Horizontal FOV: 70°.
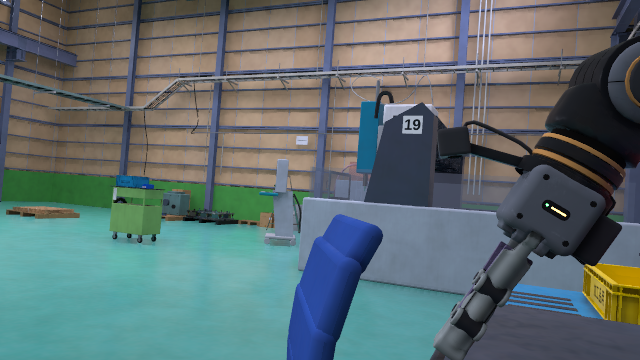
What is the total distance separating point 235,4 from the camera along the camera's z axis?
1436.6 cm

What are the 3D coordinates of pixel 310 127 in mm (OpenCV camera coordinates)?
(-269, -1486, 13002)

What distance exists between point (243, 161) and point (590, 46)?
31.120 feet

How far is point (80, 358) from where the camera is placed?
262.7cm

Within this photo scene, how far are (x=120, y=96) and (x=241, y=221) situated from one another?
6895 millimetres

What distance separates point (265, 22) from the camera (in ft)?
45.595

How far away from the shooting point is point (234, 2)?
47.194 feet

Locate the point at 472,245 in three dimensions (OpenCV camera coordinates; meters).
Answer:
(1.743, 0.748, 5.250)

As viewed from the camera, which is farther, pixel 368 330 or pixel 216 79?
pixel 216 79

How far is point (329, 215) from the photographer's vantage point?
5.958m

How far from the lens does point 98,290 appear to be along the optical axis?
4.236 meters

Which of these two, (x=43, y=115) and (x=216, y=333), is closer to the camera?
(x=216, y=333)

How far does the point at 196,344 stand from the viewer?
3001mm

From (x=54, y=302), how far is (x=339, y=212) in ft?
10.810

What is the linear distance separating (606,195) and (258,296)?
4379mm

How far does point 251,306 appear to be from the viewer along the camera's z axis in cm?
407.5

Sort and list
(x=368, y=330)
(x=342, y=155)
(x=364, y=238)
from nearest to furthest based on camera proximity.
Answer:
(x=364, y=238) < (x=368, y=330) < (x=342, y=155)

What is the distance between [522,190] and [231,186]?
45.954 feet

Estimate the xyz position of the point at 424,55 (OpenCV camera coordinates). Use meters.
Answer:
(2.684, -3.198, 11.803)

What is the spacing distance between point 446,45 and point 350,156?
3.775 metres

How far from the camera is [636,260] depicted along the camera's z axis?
4.630 metres

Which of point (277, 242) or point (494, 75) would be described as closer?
point (277, 242)

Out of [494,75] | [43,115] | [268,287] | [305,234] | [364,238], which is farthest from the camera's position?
[43,115]
